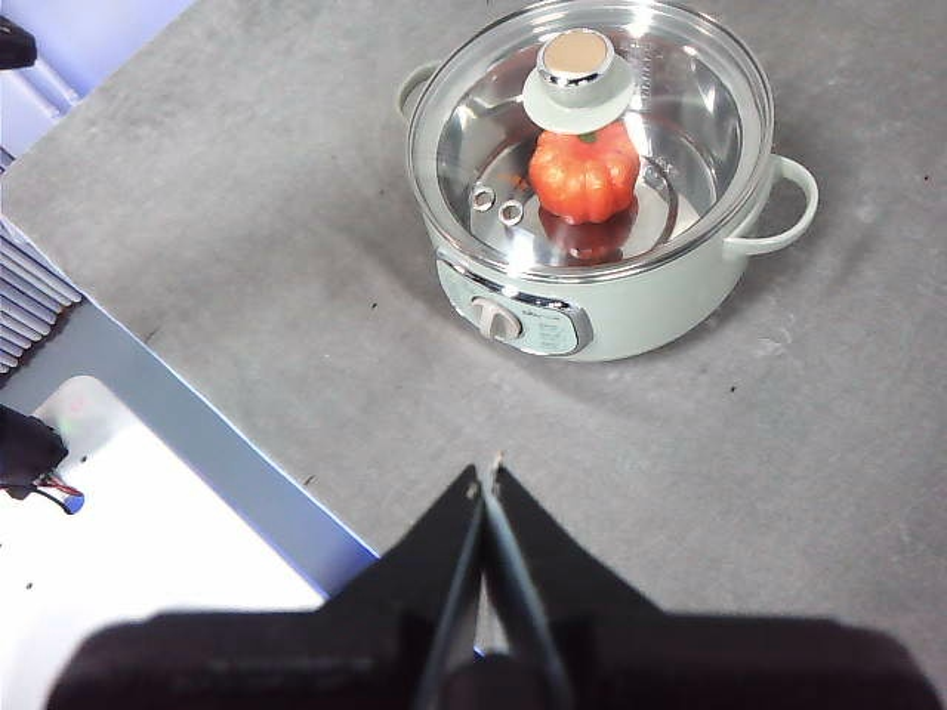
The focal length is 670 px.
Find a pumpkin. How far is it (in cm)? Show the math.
Location: (583, 176)
Edge pixels: (531, 183), (638, 167)
Apparent span = sqrt((638 - 531)**2 + (183 - 167)**2) = 108 px
True span ~ 7.6 cm
Distance = focal length * true span / apparent span = 670 * 7.6 / 108 = 47.1 cm
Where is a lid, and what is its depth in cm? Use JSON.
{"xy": [607, 74], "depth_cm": 39.5}
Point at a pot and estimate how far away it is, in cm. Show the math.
Location: (610, 289)
Edge pixels: (435, 251), (770, 91)
Apparent span = sqrt((770 - 435)**2 + (251 - 91)**2) = 371 px
True span ~ 23.7 cm
Distance = focal length * true span / apparent span = 670 * 23.7 / 371 = 42.8 cm
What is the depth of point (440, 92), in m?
0.490
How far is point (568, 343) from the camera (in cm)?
45.1
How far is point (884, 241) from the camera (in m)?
0.520
